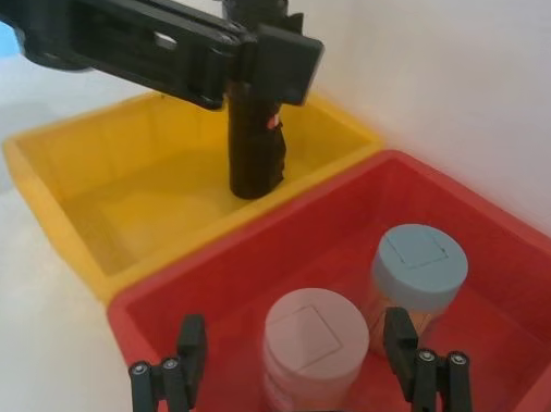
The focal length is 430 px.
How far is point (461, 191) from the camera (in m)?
0.304
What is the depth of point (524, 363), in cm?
28.6
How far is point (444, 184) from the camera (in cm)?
30.9
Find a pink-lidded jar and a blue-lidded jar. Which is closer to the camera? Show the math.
Pink-lidded jar: at (317, 341), depth ~ 20.0 cm
Blue-lidded jar: at (418, 265), depth ~ 23.6 cm
Comparison: 20.0 < 23.6
Closer to the camera: pink-lidded jar
